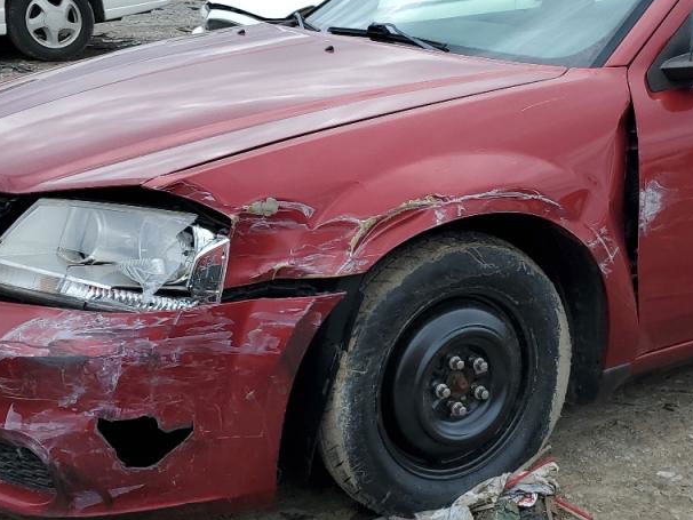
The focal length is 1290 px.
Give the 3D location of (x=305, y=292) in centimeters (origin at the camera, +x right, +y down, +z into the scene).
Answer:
(-9, 7, 287)

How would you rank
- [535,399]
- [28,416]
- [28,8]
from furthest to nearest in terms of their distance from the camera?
[28,8], [535,399], [28,416]

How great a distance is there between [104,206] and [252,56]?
1017 millimetres

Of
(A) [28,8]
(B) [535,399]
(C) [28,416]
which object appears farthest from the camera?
(A) [28,8]

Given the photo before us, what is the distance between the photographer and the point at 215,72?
3.56 meters

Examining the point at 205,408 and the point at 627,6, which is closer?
the point at 205,408

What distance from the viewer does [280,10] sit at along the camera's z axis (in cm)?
727

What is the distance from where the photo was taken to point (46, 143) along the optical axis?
121 inches

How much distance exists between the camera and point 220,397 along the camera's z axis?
285 centimetres

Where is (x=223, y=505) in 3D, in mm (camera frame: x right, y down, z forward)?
(-273, 553, 2976)

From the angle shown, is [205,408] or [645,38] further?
[645,38]

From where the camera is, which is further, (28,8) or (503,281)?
(28,8)

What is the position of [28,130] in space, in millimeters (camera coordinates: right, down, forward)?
(-761, -312, 3208)

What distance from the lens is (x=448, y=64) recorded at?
11.3 feet

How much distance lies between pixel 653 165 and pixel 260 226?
1121 millimetres

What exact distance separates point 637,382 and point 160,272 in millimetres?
1975

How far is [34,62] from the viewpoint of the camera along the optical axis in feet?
37.4

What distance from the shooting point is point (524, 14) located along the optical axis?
371 centimetres

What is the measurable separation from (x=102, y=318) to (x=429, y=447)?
889mm

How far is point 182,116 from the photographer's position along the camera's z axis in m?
3.14

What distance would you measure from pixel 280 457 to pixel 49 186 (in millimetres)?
803

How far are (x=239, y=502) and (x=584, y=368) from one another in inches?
40.7

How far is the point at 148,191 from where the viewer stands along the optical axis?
2.85 m
